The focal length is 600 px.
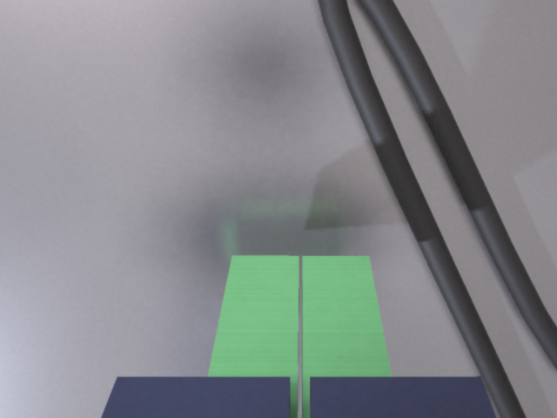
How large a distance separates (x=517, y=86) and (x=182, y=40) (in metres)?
0.070

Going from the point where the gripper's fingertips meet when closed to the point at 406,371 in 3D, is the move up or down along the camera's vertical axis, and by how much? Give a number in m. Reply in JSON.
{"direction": "down", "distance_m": 0.025}

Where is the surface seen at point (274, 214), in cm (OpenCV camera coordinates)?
(-0.1, 0.1, 12.9)

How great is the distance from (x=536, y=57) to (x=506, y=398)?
7.6 centimetres

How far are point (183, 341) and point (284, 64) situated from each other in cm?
6.4

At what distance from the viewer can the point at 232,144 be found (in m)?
0.126

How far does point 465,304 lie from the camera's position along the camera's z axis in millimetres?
129

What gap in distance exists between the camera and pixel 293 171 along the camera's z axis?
0.417 ft

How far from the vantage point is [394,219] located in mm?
130

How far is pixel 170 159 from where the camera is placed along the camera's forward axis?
0.413 ft

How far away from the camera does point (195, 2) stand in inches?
4.69

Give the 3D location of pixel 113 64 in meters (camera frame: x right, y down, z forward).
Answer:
(-0.033, -0.029, 0.121)

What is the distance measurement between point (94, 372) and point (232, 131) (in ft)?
0.203

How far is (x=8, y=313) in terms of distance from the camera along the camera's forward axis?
133 millimetres

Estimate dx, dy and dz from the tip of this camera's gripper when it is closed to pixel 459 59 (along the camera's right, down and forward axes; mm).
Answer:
(33, -44, 3)

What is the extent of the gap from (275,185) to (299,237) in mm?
13

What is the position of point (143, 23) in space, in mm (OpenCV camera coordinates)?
(-26, -36, 120)

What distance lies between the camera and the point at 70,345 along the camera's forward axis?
5.31 inches

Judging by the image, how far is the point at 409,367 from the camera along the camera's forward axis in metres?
0.138

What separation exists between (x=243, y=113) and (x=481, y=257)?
6.1 cm
